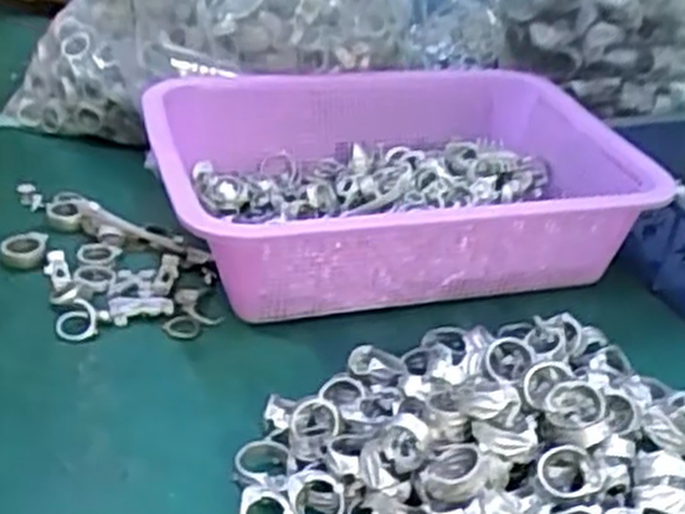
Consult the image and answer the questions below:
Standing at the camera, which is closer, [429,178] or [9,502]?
[9,502]

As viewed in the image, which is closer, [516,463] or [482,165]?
[516,463]

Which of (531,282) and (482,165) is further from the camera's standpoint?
(482,165)

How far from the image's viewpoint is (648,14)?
2.338ft

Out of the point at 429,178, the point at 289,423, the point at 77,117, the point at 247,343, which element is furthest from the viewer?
the point at 77,117

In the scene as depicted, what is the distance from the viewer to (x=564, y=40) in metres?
0.726

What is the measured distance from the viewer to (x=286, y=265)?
55.1cm

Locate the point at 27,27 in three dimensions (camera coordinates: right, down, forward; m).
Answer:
(-0.299, -0.217, 0.905)

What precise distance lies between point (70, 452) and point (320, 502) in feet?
0.401

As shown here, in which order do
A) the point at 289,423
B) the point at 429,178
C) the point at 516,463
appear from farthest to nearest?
the point at 429,178 > the point at 289,423 > the point at 516,463

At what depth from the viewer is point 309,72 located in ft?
2.188

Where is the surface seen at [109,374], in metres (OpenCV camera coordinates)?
(-0.122, 0.062, 0.483)

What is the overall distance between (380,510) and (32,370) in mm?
209

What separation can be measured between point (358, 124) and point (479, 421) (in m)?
0.359

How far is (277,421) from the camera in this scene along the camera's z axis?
1.433 feet

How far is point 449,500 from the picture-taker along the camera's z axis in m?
0.370

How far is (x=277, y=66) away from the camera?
666 mm

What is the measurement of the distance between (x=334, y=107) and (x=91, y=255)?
214 mm

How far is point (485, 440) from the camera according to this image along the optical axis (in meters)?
0.391

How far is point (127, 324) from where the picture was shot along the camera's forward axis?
0.520 m

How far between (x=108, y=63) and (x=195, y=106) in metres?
0.083

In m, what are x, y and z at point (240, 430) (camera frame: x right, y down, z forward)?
(-0.050, 0.085, 0.442)

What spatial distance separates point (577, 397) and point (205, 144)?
1.254ft
